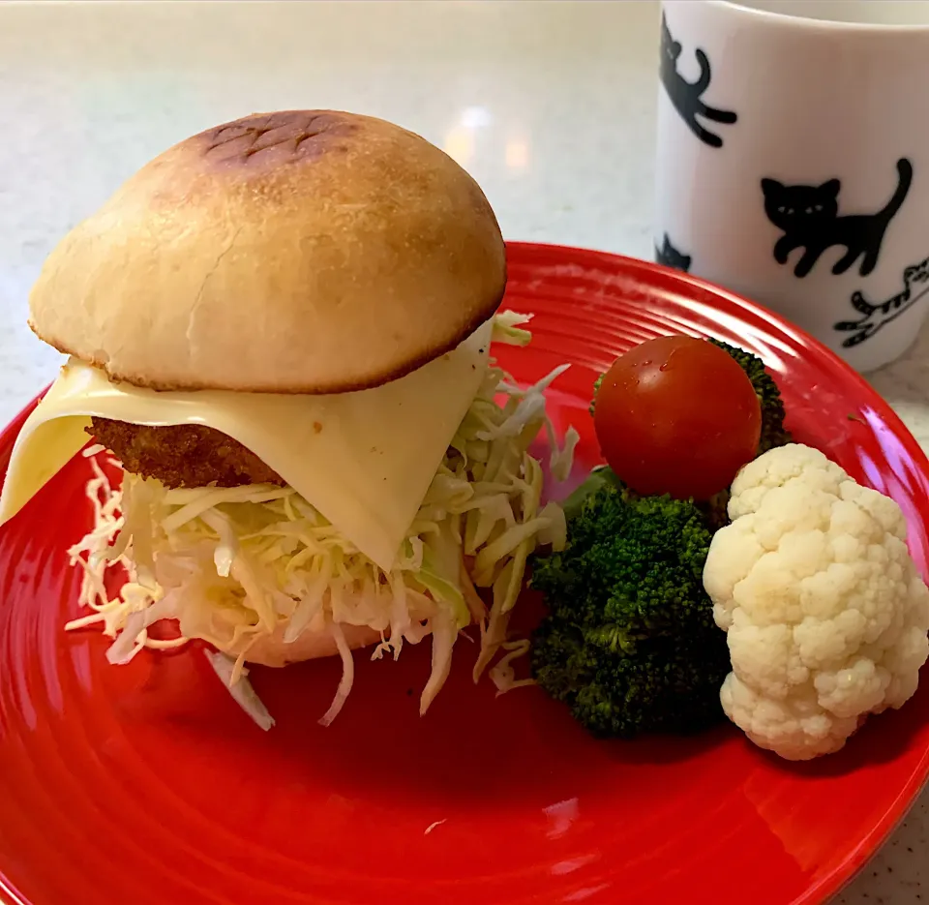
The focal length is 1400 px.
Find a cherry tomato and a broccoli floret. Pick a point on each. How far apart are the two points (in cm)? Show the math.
Cherry tomato: at (676, 417), depth ≈ 28.2 cm
Broccoli floret: at (630, 615), depth ≈ 26.2 cm
Difference in the image plane ≈ 3.9 cm
Depth difference = 28.2 - 26.2 = 2.0 cm
Distance = √(difference in the image plane² + depth difference²) = √(3.9² + 2.0²) = 4.4 cm
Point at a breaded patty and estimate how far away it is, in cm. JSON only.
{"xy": [182, 455], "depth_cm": 27.0}
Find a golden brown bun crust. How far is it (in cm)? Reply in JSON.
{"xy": [278, 261], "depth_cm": 24.8}
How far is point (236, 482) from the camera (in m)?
0.276
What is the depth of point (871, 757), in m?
0.247
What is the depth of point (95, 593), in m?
0.296
